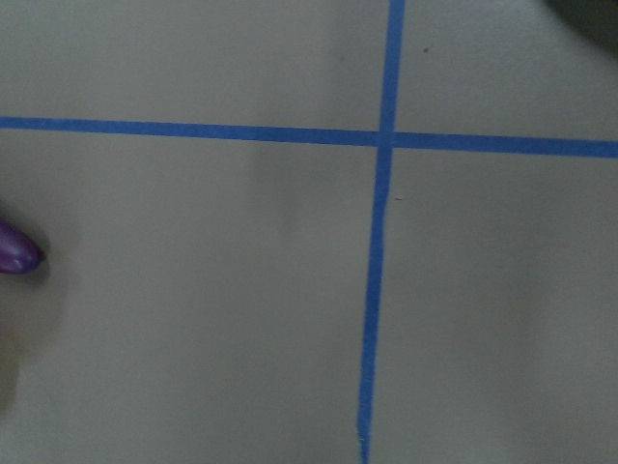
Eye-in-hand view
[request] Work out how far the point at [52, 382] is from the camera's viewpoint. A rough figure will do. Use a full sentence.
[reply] The image puts the point at [52, 382] at a depth of 379 mm.
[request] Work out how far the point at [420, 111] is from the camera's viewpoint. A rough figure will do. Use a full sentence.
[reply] The image puts the point at [420, 111] at a depth of 286 mm.
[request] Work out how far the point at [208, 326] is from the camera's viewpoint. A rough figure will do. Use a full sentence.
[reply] The image puts the point at [208, 326] at a depth of 335 mm.
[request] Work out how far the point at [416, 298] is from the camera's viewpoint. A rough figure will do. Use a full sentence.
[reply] The image puts the point at [416, 298] at a depth of 291 mm.
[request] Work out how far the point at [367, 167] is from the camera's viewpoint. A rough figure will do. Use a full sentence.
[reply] The image puts the point at [367, 167] at a depth of 297 mm.
